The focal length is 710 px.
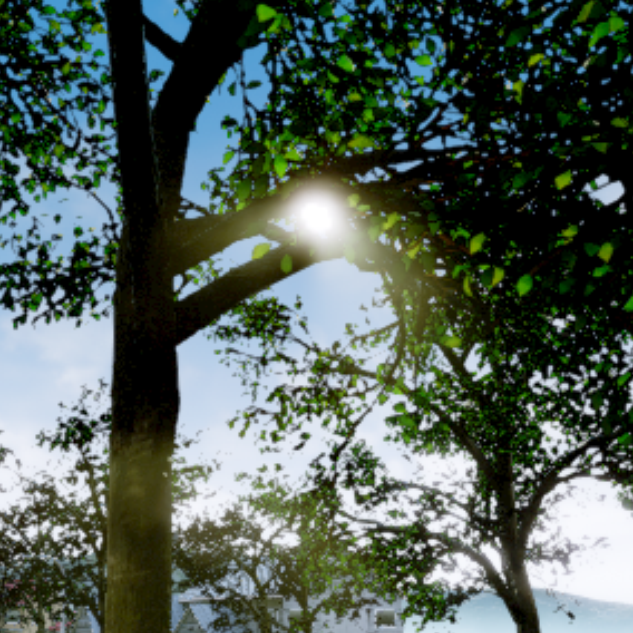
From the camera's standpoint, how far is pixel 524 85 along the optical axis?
5343mm

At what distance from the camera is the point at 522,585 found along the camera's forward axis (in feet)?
72.2

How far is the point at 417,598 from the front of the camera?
18.6 m

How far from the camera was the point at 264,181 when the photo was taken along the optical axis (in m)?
5.18

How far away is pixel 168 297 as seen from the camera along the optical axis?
614cm

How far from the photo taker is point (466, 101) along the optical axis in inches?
161

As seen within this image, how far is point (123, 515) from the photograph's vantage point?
20.4ft
